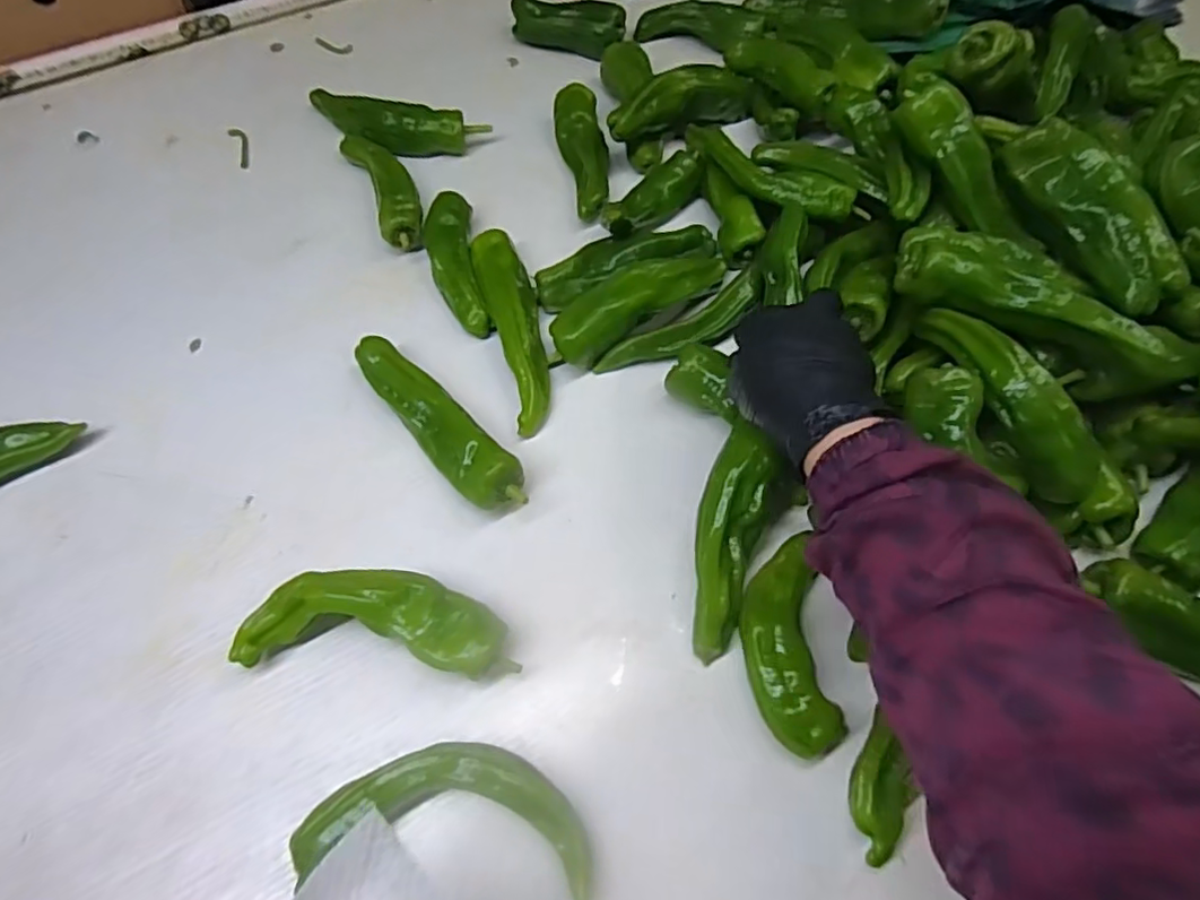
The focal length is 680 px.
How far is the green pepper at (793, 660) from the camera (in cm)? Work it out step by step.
Endpoints: (780, 546), (822, 757)
Actual span ≈ 12.0 cm
Span in the image = √((822 - 780)² + (757 - 546)²) = 215 px
Depth = focal length × actual span / span in the image = 680 × 12.0 / 215 = 38.0 cm
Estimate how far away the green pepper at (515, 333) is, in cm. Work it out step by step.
Endpoints: (487, 229), (543, 426)
Actual span ≈ 14.7 cm
Span in the image = √((543 - 487)² + (426 - 229)²) = 205 px
Depth = focal length × actual span / span in the image = 680 × 14.7 / 205 = 48.8 cm
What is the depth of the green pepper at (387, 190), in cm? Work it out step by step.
Endpoints: (356, 135), (413, 251)
Actual span ≈ 10.4 cm
Span in the image = √((413 - 356)² + (251 - 135)²) = 129 px
Depth = focal length × actual span / span in the image = 680 × 10.4 / 129 = 54.8 cm
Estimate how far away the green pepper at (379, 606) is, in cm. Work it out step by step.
Endpoints: (228, 654), (519, 666)
Actual span ≈ 16.8 cm
Span in the image = √((519 - 228)² + (666 - 654)²) = 291 px
Depth = focal length × actual span / span in the image = 680 × 16.8 / 291 = 39.3 cm
